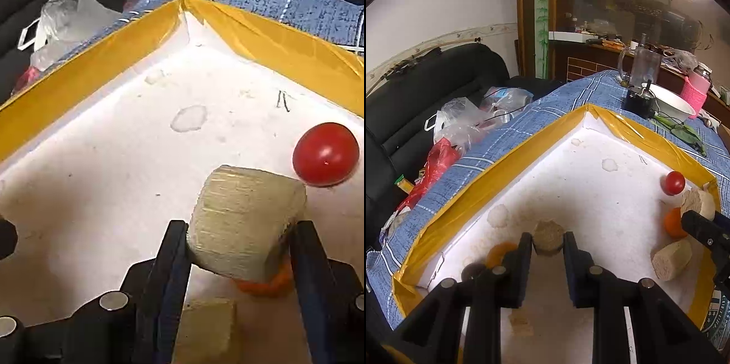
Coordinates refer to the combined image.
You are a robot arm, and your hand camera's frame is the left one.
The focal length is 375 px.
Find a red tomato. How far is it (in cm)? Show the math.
Pixel: (325, 152)
Opposite edges: (295, 171), (357, 140)
Apparent span = sqrt((357 - 295)^2 + (171 - 140)^2) = 69 px
Actual span: about 3.3 cm
Distance from the camera = focal length * actual span / apparent span = 375 * 3.3 / 69 = 17.9 cm
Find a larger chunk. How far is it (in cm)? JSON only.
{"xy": [245, 223], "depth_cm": 10.4}
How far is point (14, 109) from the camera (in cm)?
21.5
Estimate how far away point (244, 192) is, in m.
0.109
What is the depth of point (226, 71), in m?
0.254
